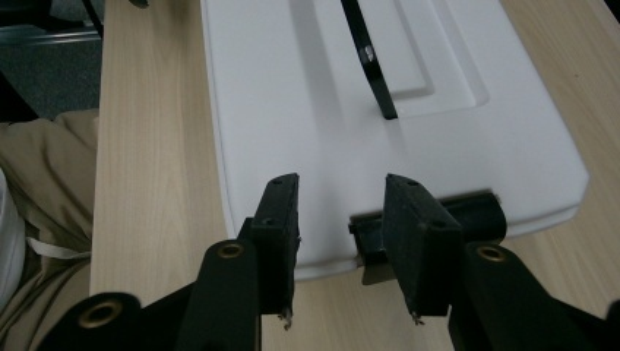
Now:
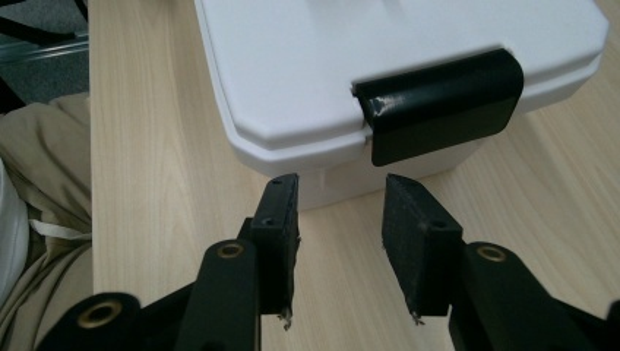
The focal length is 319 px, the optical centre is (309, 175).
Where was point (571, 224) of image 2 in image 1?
hidden
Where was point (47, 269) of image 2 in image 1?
[41, 289]
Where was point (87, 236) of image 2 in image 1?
[83, 253]
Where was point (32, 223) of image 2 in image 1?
[30, 241]
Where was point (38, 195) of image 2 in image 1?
[38, 213]
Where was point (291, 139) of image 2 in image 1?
hidden
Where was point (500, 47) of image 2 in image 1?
[490, 192]
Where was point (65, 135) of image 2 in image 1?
[69, 155]
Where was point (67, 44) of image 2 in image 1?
[75, 32]
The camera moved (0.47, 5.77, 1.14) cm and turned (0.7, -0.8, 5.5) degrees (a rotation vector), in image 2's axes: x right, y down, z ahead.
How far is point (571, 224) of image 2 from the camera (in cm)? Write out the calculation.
In image 1: hidden, so can't triangulate
Depth ≈ 25.5 cm
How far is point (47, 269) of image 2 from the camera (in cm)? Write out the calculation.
In image 1: (41, 289)
Lens distortion: small
Without the rotation = (41, 289) rotated by (-0.7, 0.8, -5.5) degrees = (59, 317)
Shift in y = 317 - 269 = 48 px
Pixels from centre = 317 - 175 = 142 px
Depth = (focal length × move down - pixels from centre × move ahead) / shift = (319 × 5.77 - 142 × 1.14) / 48 = (1840.63 - 161.88) / 48 = 1678.75 / 48 = 35.0 cm
